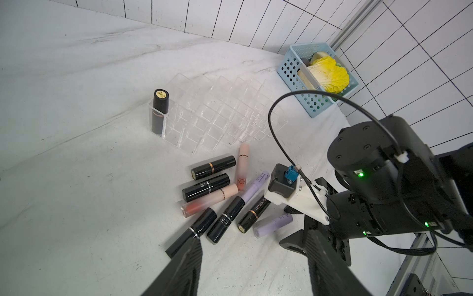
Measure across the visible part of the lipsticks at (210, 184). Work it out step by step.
Actual size ≈ 7.9 cm
Edge pixels: (183, 196), (229, 177)
Size in pixels = sqrt((229 - 183)^2 + (196 - 177)^2) = 50 px
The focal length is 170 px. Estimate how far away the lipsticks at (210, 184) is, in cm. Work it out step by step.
Depth = focal length * actual size / size in pixels = 170 * 7.9 / 50 = 26.9 cm
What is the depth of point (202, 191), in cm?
25.8
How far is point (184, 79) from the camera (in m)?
0.352
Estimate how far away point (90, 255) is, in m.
0.187
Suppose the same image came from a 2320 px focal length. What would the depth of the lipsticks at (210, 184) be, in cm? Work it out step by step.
Depth = focal length * actual size / size in pixels = 2320 * 7.9 / 50 = 366.6 cm
